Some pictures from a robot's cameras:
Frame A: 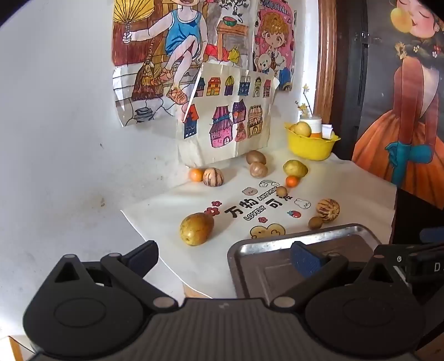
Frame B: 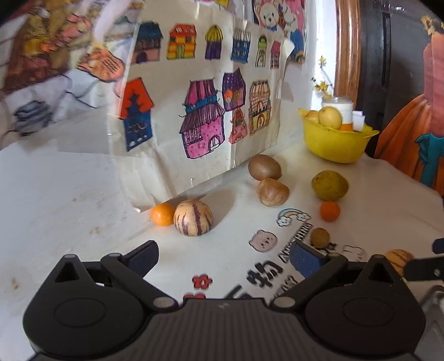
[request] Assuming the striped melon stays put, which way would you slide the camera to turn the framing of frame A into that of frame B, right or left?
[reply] right
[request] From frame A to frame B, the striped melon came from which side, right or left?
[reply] right
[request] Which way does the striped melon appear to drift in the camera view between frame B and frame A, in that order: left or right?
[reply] right
